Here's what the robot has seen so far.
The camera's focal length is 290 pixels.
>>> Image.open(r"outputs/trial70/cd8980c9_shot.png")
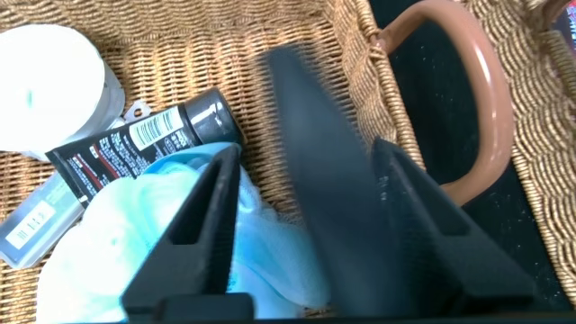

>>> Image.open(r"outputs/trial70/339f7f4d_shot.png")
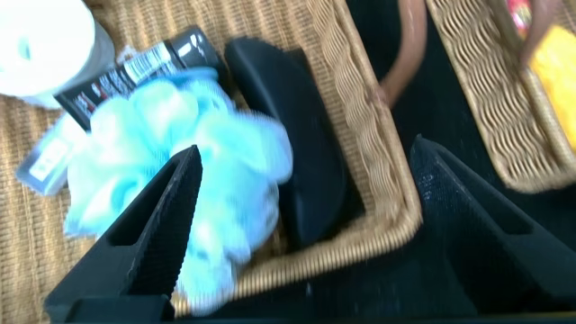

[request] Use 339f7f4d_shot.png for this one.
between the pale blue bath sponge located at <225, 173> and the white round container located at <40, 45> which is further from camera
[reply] I think the white round container.
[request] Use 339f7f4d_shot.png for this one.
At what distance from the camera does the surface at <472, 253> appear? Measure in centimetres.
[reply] The surface at <472, 253> sits about 8.3 cm away.
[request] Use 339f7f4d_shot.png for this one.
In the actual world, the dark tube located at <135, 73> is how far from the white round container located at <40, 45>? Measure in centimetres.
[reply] About 10.6 cm, straight-line.
